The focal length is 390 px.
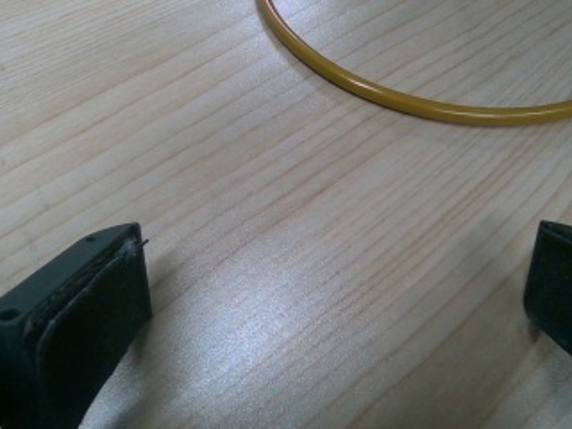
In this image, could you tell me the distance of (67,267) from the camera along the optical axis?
0.07 metres

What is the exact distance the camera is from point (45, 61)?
0.432ft

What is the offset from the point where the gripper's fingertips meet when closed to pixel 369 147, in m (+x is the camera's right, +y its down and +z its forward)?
(0.012, -0.026, 0.001)

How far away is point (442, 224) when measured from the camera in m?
0.10

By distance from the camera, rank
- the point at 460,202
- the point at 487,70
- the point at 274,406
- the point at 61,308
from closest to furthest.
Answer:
the point at 61,308, the point at 274,406, the point at 460,202, the point at 487,70

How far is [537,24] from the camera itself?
0.14m

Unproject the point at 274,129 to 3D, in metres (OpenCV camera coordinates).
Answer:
(-0.003, -0.025, 0.116)

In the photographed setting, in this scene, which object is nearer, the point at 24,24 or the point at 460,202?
the point at 460,202

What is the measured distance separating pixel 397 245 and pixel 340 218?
0.053ft

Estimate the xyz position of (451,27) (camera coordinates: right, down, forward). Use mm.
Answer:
(59, -66, 135)

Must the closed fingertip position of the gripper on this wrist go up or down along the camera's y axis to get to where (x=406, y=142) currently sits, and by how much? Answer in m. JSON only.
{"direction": "up", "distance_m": 0.028}

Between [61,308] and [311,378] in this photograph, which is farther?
[311,378]

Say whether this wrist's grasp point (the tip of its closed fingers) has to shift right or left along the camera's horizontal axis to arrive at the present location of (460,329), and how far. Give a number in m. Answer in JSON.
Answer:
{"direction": "right", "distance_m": 0.028}

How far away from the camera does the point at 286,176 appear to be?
109 millimetres

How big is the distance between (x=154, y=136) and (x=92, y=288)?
61mm

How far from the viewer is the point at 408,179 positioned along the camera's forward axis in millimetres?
108

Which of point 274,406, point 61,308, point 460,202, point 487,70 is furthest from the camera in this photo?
point 487,70

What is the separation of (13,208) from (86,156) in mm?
24

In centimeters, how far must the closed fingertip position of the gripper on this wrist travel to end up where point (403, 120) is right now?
4.2

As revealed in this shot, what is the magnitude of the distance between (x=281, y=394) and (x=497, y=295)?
0.185ft

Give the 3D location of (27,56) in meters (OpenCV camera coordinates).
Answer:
(-0.088, -0.054, 0.133)

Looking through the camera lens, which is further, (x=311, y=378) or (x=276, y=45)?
(x=276, y=45)

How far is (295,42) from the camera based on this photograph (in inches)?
5.00

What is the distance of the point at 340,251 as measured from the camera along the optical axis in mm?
99

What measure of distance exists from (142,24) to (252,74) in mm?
48

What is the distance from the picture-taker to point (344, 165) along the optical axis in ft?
0.36

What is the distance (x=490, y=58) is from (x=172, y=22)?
0.11 m
